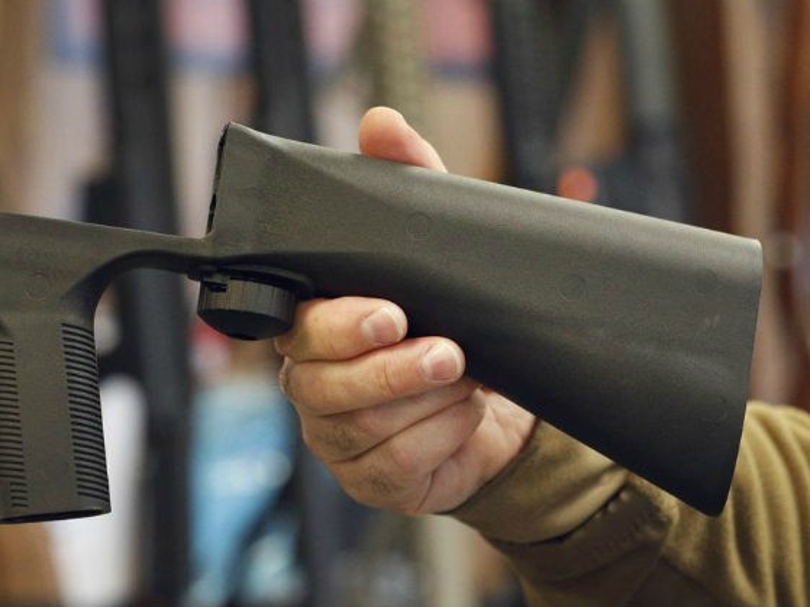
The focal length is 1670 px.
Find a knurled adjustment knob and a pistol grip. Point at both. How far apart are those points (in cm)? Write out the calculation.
Knurled adjustment knob: at (245, 307), depth ≈ 70.1 cm
Pistol grip: at (41, 420), depth ≈ 68.8 cm
Offset in the image plane ≈ 9.6 cm
Depth offset = 70.1 - 68.8 = 1.3 cm
Distance = √(offset in the image plane² + depth offset²) = √(9.6² + 1.3²) = 9.7 cm
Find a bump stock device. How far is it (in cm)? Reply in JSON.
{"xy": [396, 241], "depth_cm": 71.1}
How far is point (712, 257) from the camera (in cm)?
72.7
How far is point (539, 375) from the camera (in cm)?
72.1
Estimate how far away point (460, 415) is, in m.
0.754
